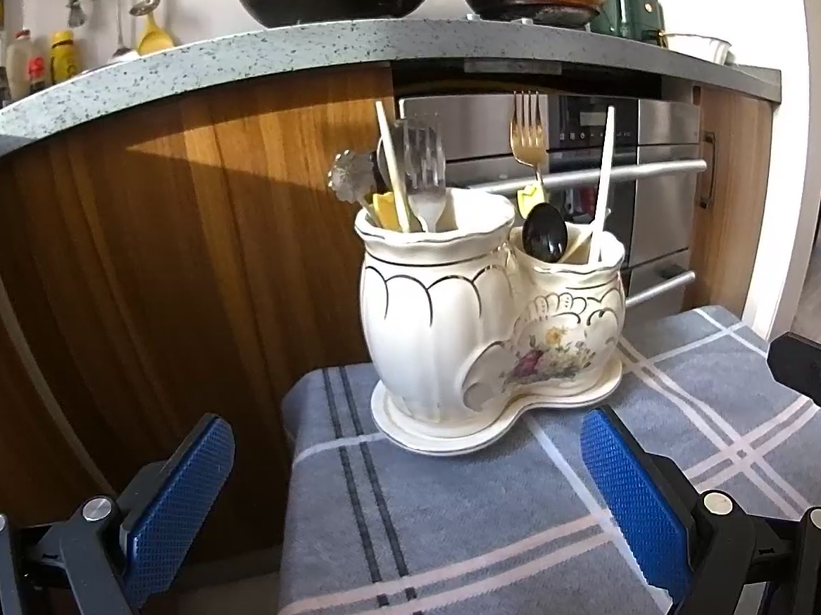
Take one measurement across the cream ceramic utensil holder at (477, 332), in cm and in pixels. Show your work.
Physical span ≈ 14.8 cm
Edges: (486, 192), (503, 432)
Apparent span = √((503 − 486)² + (432 − 192)²) = 241 px
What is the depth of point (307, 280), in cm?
46.3
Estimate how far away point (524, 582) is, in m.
0.18
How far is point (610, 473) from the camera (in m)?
0.09
